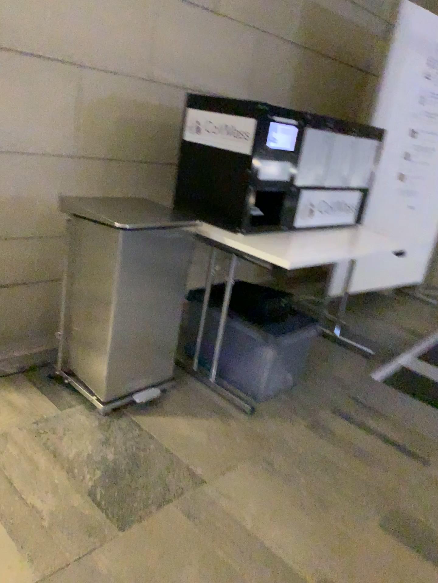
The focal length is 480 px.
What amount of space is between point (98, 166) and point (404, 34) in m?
2.15

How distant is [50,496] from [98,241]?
0.85 metres

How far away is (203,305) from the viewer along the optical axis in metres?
2.35

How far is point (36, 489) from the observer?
1.47 meters

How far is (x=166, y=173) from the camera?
8.69 ft

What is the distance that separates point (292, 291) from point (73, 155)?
2.07 metres

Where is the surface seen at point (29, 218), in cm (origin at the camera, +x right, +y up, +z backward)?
(-85, 30, -219)

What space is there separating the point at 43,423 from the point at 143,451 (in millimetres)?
387

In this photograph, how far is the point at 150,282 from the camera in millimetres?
1784

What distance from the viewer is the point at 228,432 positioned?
1919 millimetres

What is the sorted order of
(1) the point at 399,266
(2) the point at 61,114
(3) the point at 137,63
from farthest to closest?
(1) the point at 399,266
(3) the point at 137,63
(2) the point at 61,114

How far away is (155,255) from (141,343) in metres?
0.37

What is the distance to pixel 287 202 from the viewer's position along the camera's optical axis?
80.9 inches

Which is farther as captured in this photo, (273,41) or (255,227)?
(273,41)

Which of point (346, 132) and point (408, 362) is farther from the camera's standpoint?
point (408, 362)

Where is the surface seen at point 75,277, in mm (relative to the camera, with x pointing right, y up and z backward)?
(-598, 31, -2021)

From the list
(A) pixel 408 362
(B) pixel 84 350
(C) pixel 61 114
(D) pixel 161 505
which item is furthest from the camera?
(A) pixel 408 362

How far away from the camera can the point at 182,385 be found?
2.22 meters

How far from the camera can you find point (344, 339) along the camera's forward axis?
120 inches

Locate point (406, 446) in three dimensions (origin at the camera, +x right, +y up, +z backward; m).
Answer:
(0.79, -0.68, -2.02)

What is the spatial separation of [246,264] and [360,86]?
1.60 metres

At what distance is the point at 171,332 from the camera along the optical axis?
2.02 meters

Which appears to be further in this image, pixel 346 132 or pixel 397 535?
pixel 346 132
